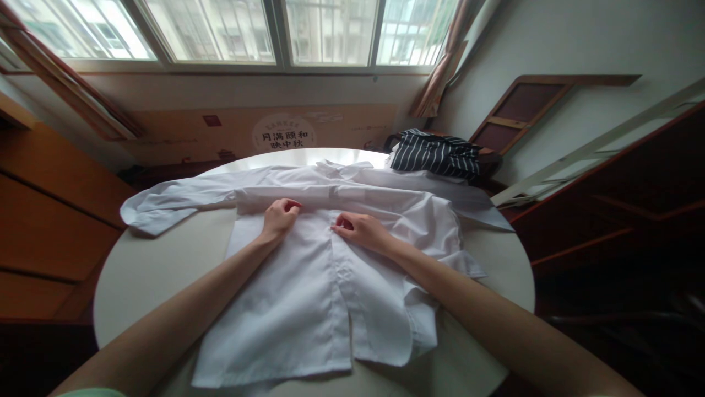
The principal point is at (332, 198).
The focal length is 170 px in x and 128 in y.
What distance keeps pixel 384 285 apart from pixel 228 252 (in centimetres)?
26.2

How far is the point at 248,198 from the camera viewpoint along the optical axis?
1.280 feet

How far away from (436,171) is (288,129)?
140.4cm

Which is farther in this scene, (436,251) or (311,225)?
(311,225)

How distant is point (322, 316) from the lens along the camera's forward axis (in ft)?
0.730

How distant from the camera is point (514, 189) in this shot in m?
1.031

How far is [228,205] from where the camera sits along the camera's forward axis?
0.401 metres

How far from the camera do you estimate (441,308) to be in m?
0.231

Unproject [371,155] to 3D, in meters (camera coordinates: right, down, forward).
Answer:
(0.395, -0.574, 1.747)

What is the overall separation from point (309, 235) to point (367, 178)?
0.819 feet

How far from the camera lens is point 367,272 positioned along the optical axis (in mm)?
246

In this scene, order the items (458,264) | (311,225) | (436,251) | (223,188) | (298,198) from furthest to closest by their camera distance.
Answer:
(223,188)
(298,198)
(311,225)
(436,251)
(458,264)

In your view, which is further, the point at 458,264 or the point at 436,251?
the point at 436,251

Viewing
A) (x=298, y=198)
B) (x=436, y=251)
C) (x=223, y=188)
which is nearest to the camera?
(x=436, y=251)

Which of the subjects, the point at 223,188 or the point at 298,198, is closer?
the point at 298,198

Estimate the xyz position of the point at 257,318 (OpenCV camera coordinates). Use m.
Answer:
(-0.095, 0.203, 0.223)

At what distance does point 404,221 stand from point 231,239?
0.328 meters

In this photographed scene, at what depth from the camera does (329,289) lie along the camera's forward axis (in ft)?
0.826

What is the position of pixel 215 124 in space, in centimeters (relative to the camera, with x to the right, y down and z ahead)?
(-86.6, -72.8, 129.6)

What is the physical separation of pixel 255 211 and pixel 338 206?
0.608 ft

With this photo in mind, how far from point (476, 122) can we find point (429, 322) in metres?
1.945

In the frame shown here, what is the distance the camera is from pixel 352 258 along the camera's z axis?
0.865 ft

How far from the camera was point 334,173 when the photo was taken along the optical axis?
1.627ft
